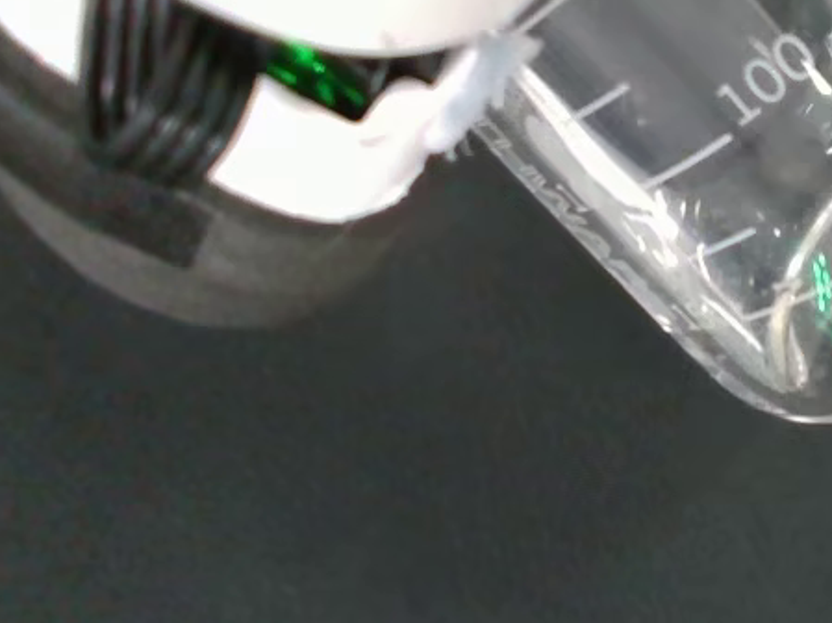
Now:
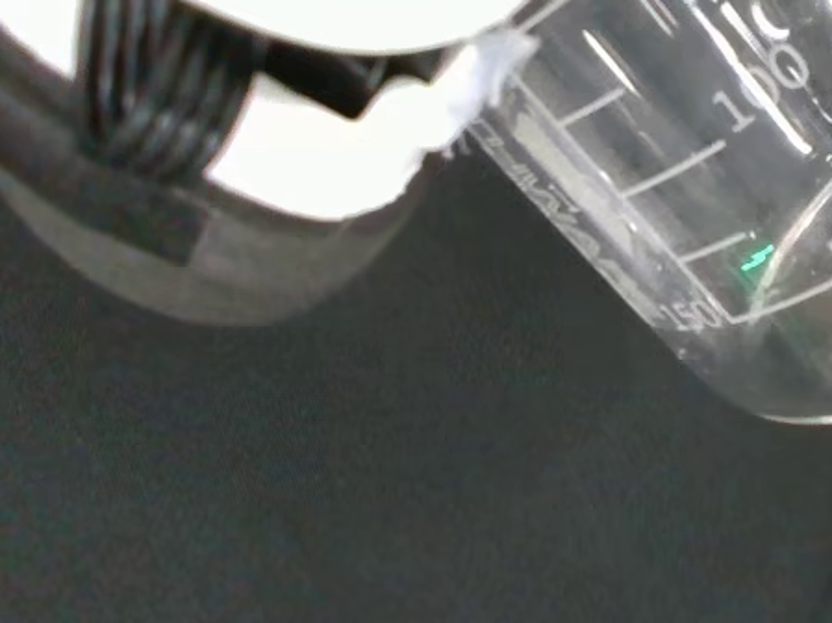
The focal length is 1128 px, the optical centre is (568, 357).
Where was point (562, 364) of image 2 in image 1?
[687, 394]
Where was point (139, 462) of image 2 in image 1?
[243, 539]
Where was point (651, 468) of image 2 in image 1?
[809, 500]
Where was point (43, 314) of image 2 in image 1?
[135, 398]
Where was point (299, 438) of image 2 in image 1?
[407, 500]
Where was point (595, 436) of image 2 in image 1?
[738, 470]
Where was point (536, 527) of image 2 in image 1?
[683, 576]
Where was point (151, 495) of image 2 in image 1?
[258, 573]
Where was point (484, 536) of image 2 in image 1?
[624, 591]
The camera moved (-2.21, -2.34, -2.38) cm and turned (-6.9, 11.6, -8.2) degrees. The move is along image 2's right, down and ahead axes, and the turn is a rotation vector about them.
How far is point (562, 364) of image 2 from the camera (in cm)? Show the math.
Same point in image 1: (687, 394)
Lens distortion: small
Corrected for the turn = (687, 394) rotated by (6.9, -11.6, 8.2) degrees = (462, 258)
Parallax in y = 258 - 364 = -106 px
Pixels from centre = 258 - 357 = -99 px
Depth = (focal length · move down - pixels from centre · move ahead) / parallax = (1128 · (-2.34) - (-99) · (-2.38)) / (-106) = (-2639.52 - 235.62) / (-106) = -2875.14 / (-106) = 27.1 cm
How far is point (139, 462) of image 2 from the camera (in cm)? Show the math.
Same point in image 1: (243, 539)
Lens distortion: small
Corrected for the turn = (243, 539) rotated by (6.9, -11.6, 8.2) degrees = (-33, 342)
Parallax in x = -33 - 139 = -172 px
Pixels from centre = -33 - 568 = -601 px
Depth = (focal length · move right - pixels from centre · move ahead) / parallax = (1128 · (-2.21) - (-601) · (-2.38)) / (-172) = (-2492.88 - 1430.38) / (-172) = -3923.26 / (-172) = 22.8 cm
